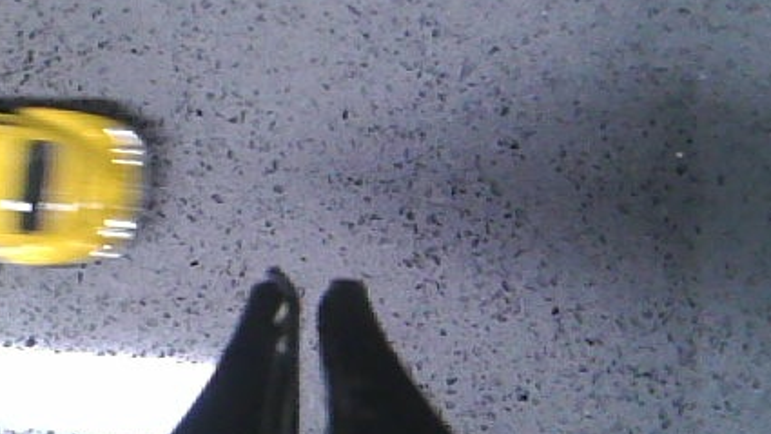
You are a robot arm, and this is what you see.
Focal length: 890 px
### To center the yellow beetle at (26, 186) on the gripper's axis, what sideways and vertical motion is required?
It's 2.9 inches left and 1.4 inches down.

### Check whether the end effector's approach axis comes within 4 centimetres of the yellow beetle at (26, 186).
no

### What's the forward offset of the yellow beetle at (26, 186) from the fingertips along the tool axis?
4.8 inches more.

